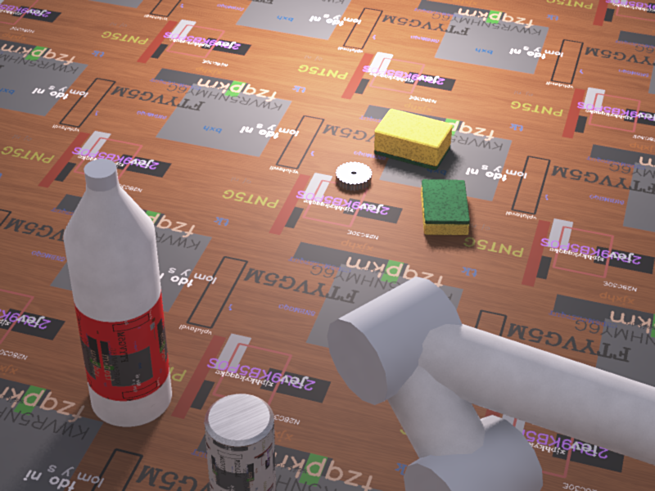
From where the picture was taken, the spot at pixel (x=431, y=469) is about 104 cm away.
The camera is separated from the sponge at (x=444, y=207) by 157 cm.
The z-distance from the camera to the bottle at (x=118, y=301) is 120 cm.
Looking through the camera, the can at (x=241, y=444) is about 115 cm away.
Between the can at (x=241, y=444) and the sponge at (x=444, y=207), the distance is 54 cm.
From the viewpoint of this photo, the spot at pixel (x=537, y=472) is 107 cm away.
